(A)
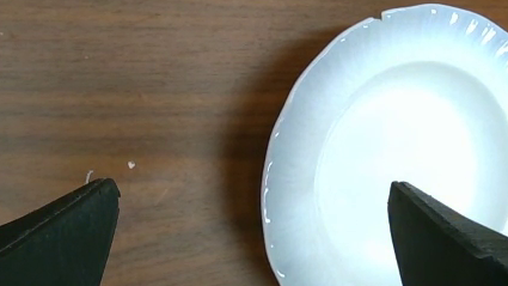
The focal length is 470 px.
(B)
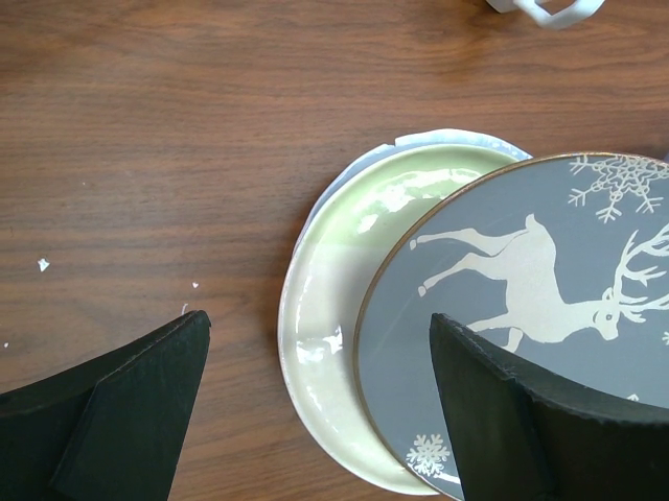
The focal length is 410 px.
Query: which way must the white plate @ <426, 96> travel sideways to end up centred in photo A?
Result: Left.
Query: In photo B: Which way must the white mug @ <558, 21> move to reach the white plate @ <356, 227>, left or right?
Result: Left.
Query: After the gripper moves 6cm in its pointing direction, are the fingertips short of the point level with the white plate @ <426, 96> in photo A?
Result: Yes.
